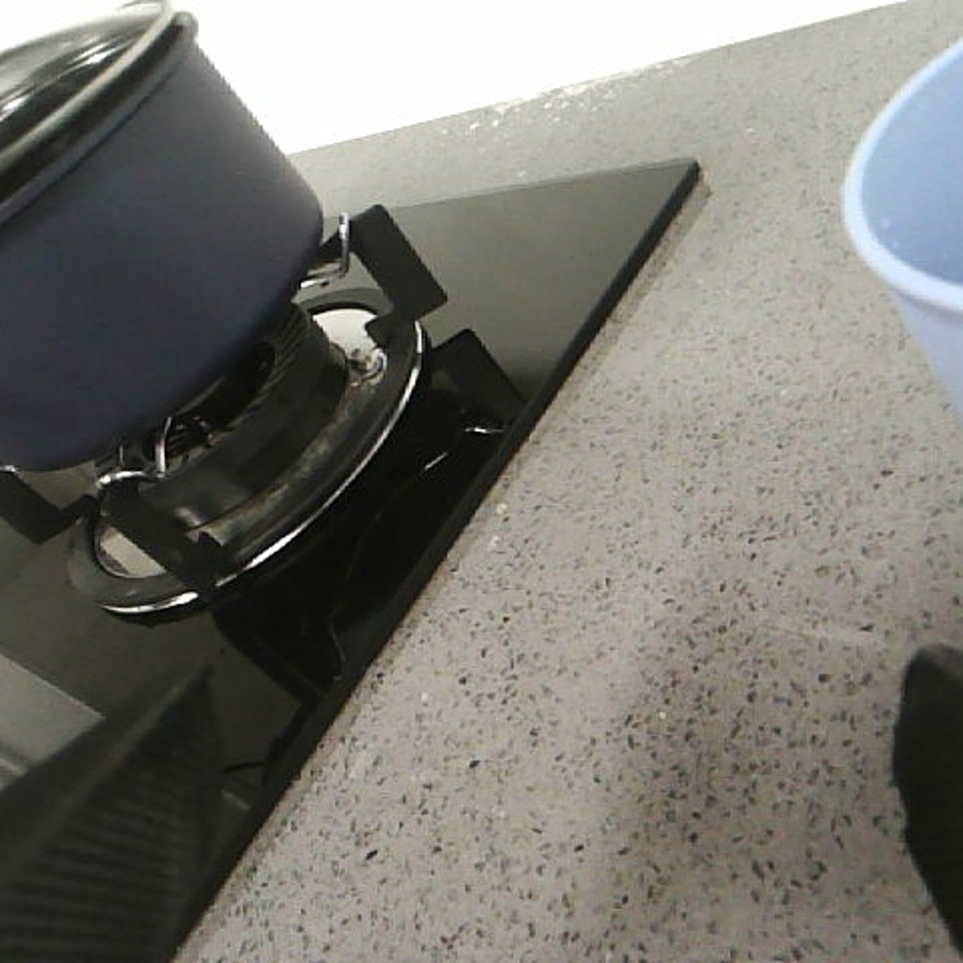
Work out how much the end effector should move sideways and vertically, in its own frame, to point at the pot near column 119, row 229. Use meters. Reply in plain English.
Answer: The sideways and vertical offset from the gripper's axis to the pot near column 119, row 229 is 0.129m to the left and 0.032m up.
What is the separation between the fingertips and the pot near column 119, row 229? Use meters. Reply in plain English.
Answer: The distance separating the pot from the fingertips is 0.241m.
